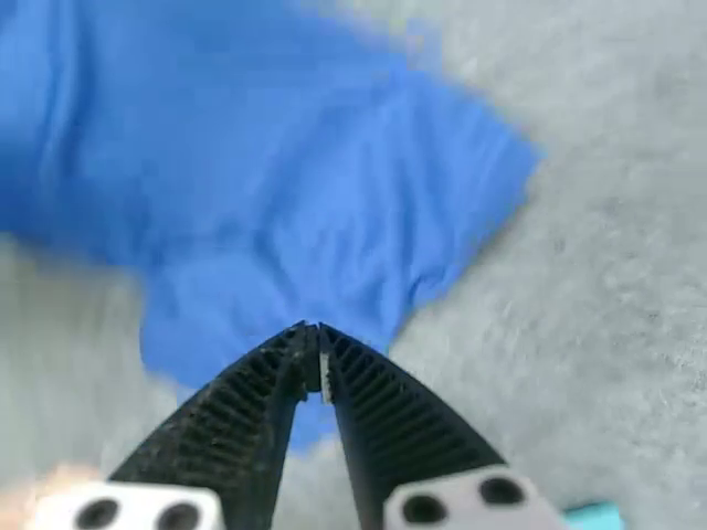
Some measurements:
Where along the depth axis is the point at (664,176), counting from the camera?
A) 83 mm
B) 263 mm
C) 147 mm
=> B) 263 mm
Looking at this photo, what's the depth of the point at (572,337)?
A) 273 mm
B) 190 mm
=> A) 273 mm
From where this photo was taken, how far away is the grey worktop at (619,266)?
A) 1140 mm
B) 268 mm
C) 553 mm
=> B) 268 mm
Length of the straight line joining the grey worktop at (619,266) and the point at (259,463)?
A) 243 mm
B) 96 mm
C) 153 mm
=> A) 243 mm
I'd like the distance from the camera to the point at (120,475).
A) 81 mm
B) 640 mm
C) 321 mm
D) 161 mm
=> A) 81 mm
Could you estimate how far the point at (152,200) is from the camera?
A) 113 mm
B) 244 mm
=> B) 244 mm
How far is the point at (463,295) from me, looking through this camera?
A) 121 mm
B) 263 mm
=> B) 263 mm
